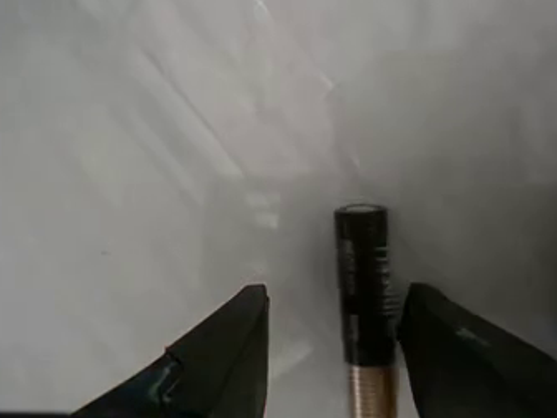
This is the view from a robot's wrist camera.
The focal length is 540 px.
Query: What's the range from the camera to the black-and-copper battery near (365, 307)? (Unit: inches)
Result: 4.0 inches
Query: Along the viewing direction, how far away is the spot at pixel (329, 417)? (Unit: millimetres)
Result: 112 millimetres
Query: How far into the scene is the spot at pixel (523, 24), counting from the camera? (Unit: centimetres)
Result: 9.2 centimetres
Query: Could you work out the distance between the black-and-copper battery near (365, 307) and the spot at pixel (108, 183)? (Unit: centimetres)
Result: 6.0 centimetres
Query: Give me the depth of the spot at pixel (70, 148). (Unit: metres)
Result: 0.117 metres
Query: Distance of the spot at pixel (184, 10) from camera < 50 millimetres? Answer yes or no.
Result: no
